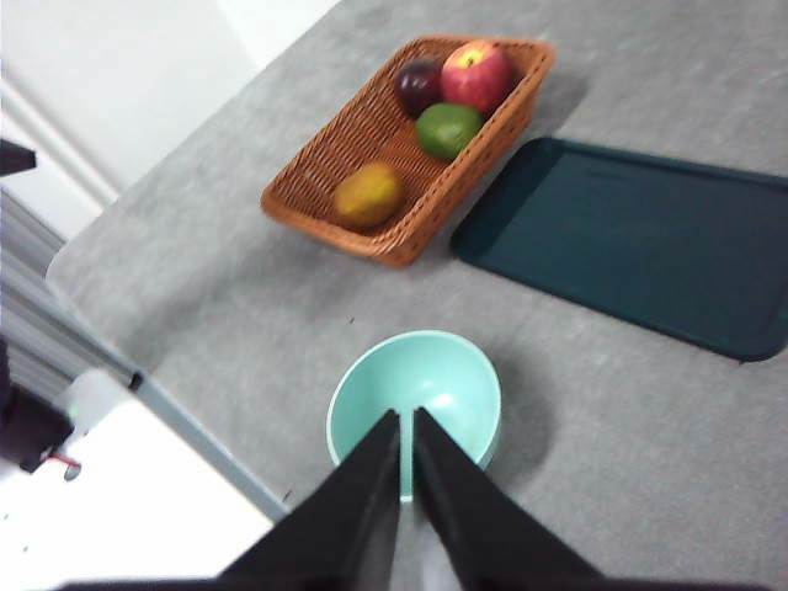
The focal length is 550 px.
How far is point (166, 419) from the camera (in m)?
0.51
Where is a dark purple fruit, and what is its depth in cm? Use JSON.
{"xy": [419, 86], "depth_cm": 57.5}
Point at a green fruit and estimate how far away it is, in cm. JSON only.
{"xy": [447, 126], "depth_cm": 53.1}
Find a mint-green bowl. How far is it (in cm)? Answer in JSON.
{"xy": [434, 371], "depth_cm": 41.4}
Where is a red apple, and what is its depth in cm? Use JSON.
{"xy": [475, 74], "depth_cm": 53.6}
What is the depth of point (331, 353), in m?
0.49
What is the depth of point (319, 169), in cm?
59.2
